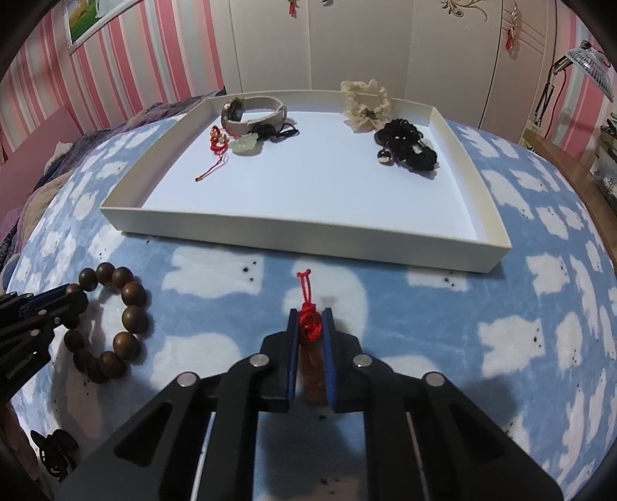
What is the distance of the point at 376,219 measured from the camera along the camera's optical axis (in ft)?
0.57

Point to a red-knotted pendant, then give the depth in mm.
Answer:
(308,326), 120 mm

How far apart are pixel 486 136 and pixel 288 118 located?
318mm

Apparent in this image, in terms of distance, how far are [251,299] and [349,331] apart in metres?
0.06

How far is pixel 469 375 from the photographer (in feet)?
0.35

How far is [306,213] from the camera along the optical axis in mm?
179

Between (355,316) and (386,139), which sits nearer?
(355,316)

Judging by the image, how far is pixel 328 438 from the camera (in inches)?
3.71

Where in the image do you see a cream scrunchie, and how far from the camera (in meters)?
(364, 103), 0.249 meters

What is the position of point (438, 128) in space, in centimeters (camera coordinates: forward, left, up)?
(23.5, -16.2, 15.7)

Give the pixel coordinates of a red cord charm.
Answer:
(217, 140)

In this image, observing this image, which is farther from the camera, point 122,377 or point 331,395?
point 122,377

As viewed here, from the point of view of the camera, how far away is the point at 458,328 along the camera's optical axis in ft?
0.41

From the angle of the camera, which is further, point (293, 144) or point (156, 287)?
point (293, 144)

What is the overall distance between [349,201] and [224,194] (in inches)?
4.28

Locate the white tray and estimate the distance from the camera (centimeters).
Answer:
[308, 239], 14.3 centimeters

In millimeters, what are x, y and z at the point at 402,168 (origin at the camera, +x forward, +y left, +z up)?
(211, -91, 84)

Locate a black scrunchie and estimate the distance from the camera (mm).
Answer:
[408,148], 198 mm

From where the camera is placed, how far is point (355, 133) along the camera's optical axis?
24.9 centimetres

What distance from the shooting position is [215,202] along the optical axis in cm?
19.0

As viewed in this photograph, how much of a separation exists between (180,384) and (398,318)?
0.12 meters

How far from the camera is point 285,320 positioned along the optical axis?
5.26 inches

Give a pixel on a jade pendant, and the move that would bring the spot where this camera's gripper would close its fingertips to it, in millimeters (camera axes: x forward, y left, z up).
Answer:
[246, 145], offset (94, 66, 149)
